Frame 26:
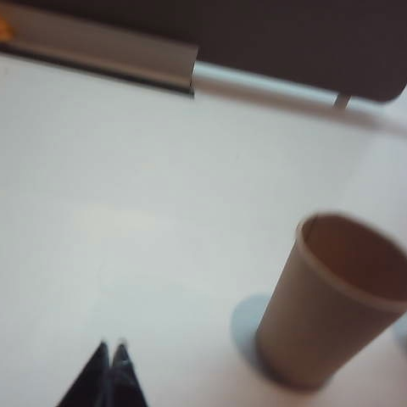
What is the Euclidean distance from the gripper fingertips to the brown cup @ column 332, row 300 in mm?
150
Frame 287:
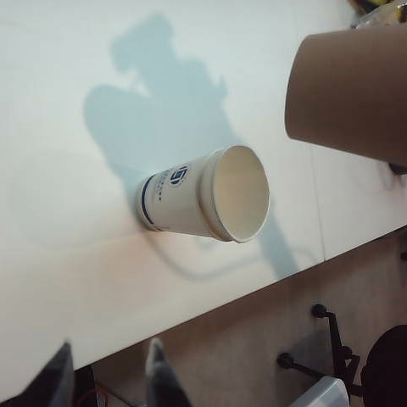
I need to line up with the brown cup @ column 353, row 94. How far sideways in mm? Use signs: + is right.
98
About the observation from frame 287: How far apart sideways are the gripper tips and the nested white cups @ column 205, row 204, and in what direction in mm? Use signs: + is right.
49
